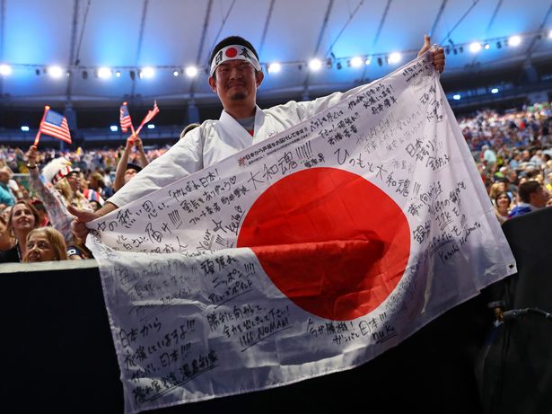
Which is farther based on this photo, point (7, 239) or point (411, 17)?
point (411, 17)

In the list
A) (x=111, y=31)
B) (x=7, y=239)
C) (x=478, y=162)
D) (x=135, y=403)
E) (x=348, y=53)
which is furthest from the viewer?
(x=348, y=53)

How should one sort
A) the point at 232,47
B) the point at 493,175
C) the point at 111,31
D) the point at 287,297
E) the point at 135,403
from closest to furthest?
the point at 135,403 < the point at 287,297 < the point at 232,47 < the point at 493,175 < the point at 111,31

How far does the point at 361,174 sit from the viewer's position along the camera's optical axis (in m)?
1.89

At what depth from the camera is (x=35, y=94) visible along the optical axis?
70.1 feet

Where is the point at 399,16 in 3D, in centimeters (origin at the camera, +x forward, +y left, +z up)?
(2082, -551, 847)

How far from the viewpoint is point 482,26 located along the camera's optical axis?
22285 mm

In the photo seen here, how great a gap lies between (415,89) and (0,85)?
76.2 ft

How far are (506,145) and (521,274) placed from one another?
679 inches

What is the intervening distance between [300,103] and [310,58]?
68.9 feet

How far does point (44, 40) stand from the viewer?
18.2 metres

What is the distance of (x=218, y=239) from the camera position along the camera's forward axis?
5.63 ft

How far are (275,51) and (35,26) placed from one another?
992 cm

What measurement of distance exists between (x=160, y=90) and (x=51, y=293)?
74.1 feet

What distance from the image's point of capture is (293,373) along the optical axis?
155 cm

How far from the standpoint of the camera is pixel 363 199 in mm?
1825

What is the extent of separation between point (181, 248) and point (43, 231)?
4.70ft

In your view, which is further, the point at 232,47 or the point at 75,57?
the point at 75,57

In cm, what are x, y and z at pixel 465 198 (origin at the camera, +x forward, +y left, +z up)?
(185, -75, 3)

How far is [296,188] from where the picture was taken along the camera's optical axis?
1.83 metres

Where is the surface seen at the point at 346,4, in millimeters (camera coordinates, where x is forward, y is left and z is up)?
(19890, -3020, 8641)

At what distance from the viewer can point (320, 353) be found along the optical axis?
5.19 feet

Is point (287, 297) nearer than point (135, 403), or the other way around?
point (135, 403)
